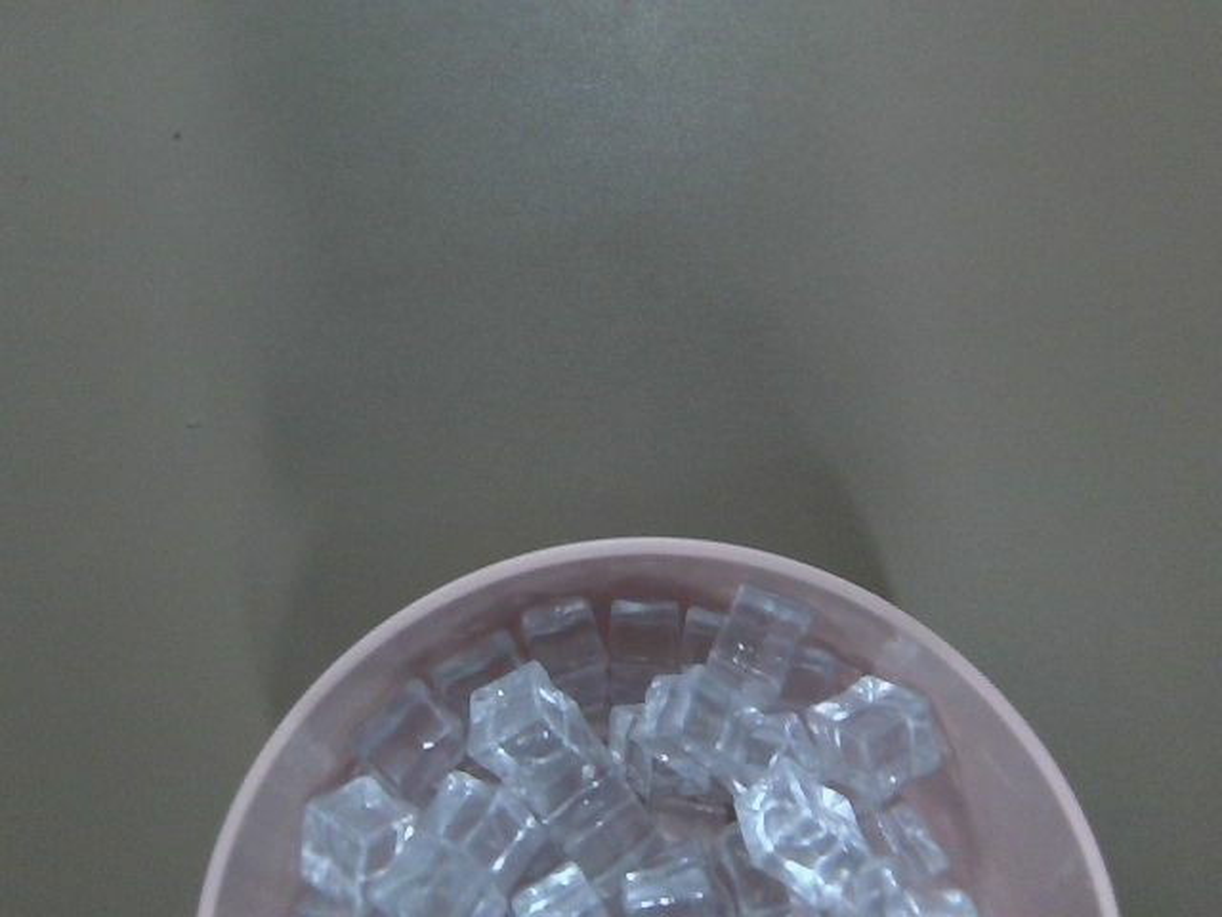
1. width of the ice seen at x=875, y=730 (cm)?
approx. 3.0 centimeters
